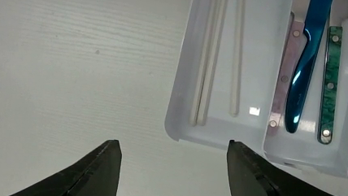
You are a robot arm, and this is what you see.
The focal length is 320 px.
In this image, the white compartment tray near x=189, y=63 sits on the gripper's right.
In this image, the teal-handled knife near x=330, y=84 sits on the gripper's right.
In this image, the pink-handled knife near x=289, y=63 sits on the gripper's right.
